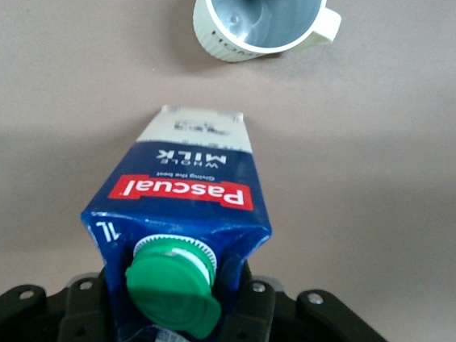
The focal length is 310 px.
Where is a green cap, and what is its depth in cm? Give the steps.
Position in the image: (172, 286)
Edges: (128, 267), (212, 295)
Apparent span = √((212 − 128)² + (295 − 267)²) = 89 px
Physical span ≈ 2.9 cm
Depth = focal length × physical span ÷ apparent span = 310 × 2.9 ÷ 89 = 10.1 cm
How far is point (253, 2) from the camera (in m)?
0.288
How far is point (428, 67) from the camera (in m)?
0.322
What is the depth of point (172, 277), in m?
0.101
